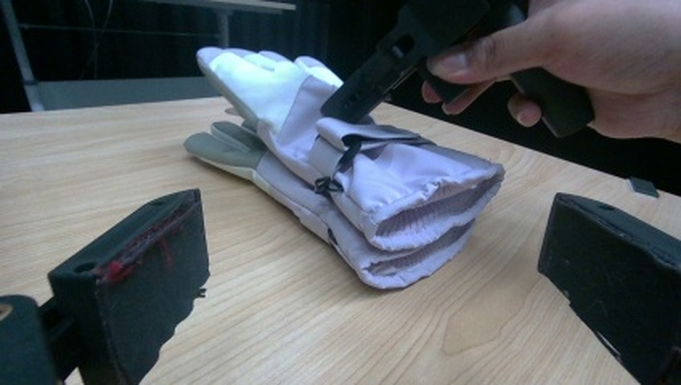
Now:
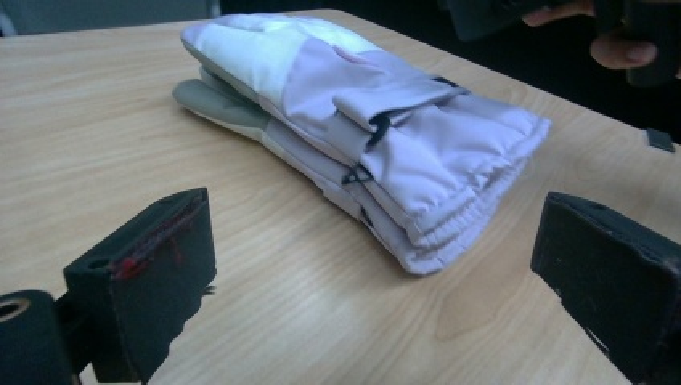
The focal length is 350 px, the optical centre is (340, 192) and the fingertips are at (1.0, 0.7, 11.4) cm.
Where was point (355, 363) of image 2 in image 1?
[366, 372]
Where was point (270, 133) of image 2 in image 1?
[260, 171]
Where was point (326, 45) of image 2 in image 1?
[324, 85]
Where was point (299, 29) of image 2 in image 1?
[303, 70]
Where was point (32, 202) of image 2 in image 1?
[64, 235]
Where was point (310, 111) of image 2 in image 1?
[303, 143]
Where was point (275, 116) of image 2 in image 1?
[269, 147]
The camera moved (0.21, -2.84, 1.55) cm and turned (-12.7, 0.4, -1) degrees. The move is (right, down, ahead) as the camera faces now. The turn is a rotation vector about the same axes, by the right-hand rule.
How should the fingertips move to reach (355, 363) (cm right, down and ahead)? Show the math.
In image 1: (366, 372)
Lens distortion: small
Without the rotation = (366, 372) rotated by (12.7, -0.4, 1) degrees = (359, 283)
Parallax in y = 283 − 363 = -80 px
Pixels from centre = 283 − 192 = 91 px
Depth = (focal length × move down − pixels from centre × move ahead) ÷ parallax = (350 × (-2.84) − 91 × 1.55) ÷ (-80) = (-994 − 141.05) ÷ (-80) = -1135.05 ÷ (-80) = 14.2 cm
Right of the camera = (x − centre x) × depth ÷ focal length = (355 − 340) × 14.2 ÷ 350 = 0.6 cm
Down from the camera = (y − centre y) × depth ÷ focal length = (363 − 192) × 14.2 ÷ 350 = 6.9 cm
Offset = (right, down, depth) − fingertips = (0.6, 6.9, 14.2) − (1.0, 0.7, 11.4) = (-0.4, 6.2, 2.8) cm
Is that point where the fingertips would close? no
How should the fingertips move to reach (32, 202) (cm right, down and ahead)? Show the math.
In image 1: (64, 235)
Lens distortion: small
Without the rotation = (64, 235) rotated by (12.7, -0.4, 1) degrees = (60, 152)
Parallax in y = 152 − 202 = -50 px
Pixels from centre = 152 − 192 = -40 px
Depth = (focal length × move down − pixels from centre × move ahead) ÷ parallax = (350 × (-2.84) − (-40) × 1.55) ÷ (-50) = (-994 − (-62)) ÷ (-50) = -932 ÷ (-50) = 18.6 cm
Right of the camera ≈ -16.6 cm
Down from the camera ≈ 0.5 cm
Offset = (right, down, depth) − fingertips = (-16.6, 0.5, 18.6) − (1.0, 0.7, 11.4) = (-17.6, -0.2, 7.2) cm
Is that point where the fingertips would close? no
